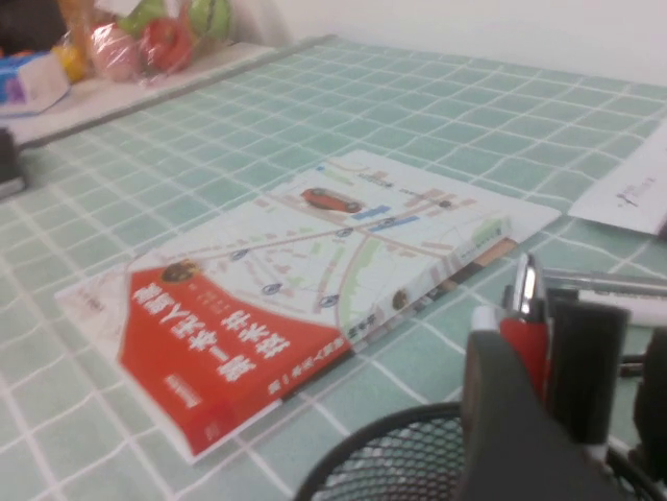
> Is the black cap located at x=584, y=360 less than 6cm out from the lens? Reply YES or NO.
NO
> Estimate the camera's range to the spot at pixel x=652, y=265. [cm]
Somewhere near 36.8cm.
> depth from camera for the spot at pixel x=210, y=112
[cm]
The camera is 72.5cm from the spot at pixel x=210, y=112.
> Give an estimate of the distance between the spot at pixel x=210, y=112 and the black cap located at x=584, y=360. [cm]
roughly 65.2cm
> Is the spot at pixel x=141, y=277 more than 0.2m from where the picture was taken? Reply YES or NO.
YES
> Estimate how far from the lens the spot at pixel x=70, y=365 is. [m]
About 0.357m.
